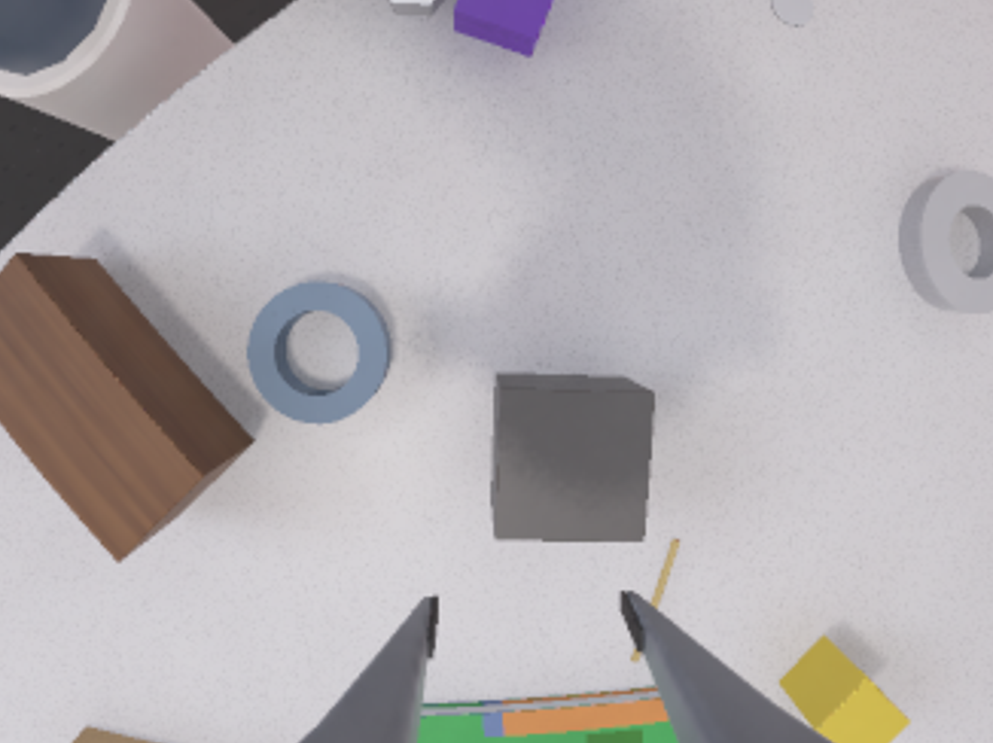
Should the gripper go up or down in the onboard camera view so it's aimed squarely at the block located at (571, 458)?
up
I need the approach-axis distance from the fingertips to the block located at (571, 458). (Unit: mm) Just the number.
94
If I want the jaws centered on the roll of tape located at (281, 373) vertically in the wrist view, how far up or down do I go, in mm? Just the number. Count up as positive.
+34
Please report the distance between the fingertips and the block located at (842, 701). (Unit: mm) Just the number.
196
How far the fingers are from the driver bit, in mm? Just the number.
166
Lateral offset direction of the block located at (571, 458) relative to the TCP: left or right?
right
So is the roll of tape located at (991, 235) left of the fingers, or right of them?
right
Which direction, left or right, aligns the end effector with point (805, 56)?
right
